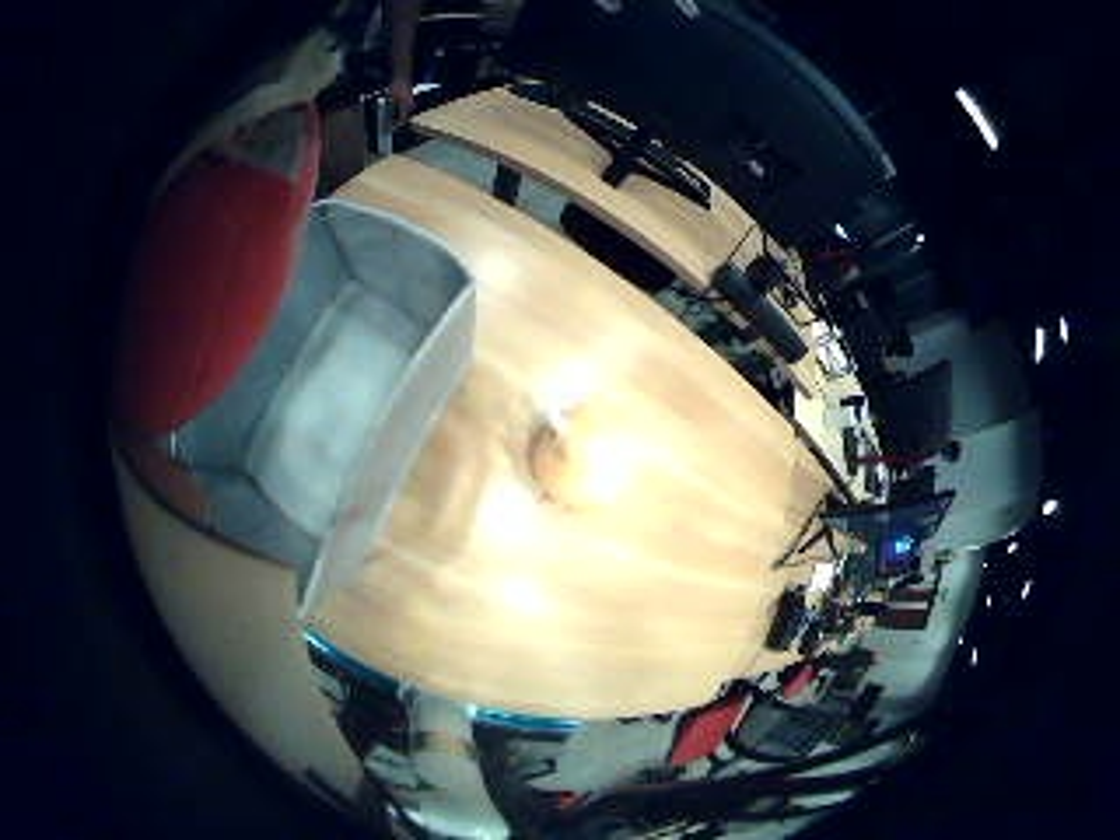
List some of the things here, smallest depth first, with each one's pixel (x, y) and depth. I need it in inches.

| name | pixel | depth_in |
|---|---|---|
| wooden desk | [656, 593] | 13.7 |
| black office chair | [635, 264] | 33.7 |

